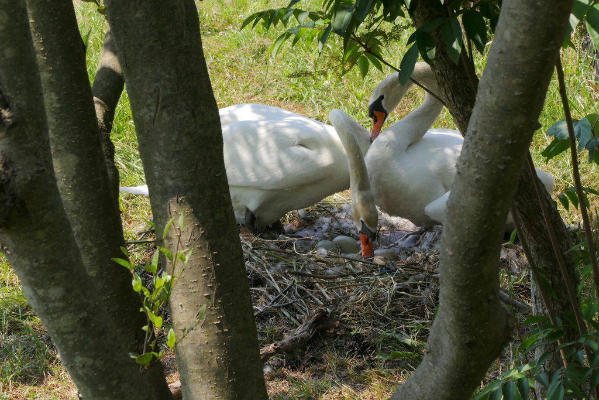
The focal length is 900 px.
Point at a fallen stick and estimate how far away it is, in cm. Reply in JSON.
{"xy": [275, 346], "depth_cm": 316.4}
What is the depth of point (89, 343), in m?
1.983
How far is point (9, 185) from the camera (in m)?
1.889
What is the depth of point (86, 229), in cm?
226.9
